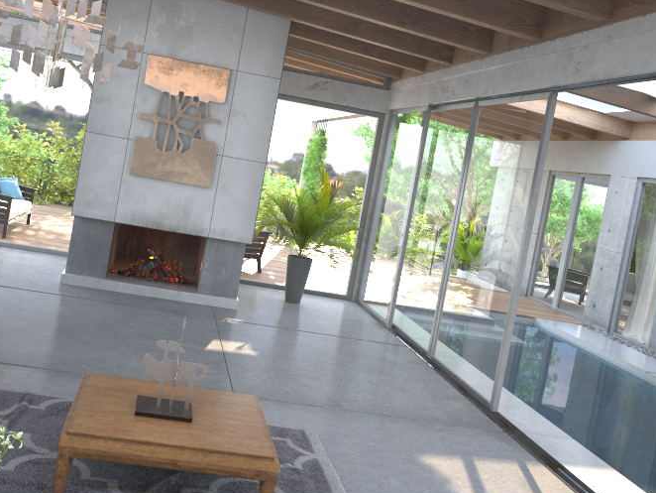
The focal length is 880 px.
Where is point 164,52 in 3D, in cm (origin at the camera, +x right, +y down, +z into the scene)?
(-181, -216, 963)

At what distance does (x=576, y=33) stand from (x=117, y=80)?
5.12 meters

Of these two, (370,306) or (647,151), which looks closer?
(370,306)

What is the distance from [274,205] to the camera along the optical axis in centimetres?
1221

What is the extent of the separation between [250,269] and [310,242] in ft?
3.81

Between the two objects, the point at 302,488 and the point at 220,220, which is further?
the point at 220,220

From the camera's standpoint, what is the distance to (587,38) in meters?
6.48

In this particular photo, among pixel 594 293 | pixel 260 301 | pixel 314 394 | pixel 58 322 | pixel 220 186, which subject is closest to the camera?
pixel 314 394

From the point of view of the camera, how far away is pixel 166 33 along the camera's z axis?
9.61 meters

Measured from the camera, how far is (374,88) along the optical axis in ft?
40.0

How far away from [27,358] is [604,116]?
10682 millimetres

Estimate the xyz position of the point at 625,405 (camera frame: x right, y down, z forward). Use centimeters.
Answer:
(303, 161, 916)

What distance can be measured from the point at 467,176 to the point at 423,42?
1.61 metres

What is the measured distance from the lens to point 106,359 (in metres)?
6.88

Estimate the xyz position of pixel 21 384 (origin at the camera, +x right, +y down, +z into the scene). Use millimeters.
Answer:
(-2048, 919, 5846)

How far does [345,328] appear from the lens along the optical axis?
1019 centimetres

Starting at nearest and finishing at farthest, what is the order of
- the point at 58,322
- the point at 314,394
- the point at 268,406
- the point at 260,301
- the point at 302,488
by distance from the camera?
1. the point at 302,488
2. the point at 268,406
3. the point at 314,394
4. the point at 58,322
5. the point at 260,301

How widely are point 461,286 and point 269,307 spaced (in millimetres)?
2850

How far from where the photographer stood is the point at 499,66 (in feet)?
26.9

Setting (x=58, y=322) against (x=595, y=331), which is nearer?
(x=58, y=322)

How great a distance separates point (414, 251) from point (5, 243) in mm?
5450

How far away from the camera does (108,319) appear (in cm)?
832

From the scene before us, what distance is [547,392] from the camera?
907 cm
